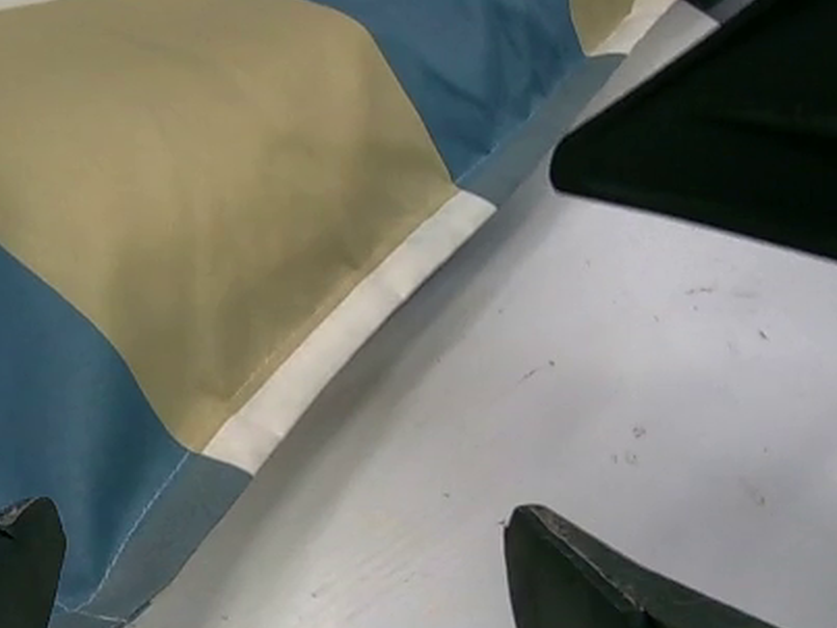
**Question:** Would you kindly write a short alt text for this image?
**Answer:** Close-up of a patterned cloth's hemmed edge near dark gripper fingers.

**Question:** Is 10 inches more than the distance from the fingertips to the point at (140, 154)? Format: JSON
**Answer:** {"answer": true}

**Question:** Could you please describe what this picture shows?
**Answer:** A piece of blue and tan fabric with a stitched hem lies on a scuffed white surface, with dark gripper parts visible at the edges of the view.

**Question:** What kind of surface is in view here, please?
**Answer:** A scuffed white surface

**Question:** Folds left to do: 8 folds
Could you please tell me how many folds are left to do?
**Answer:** 8 folds

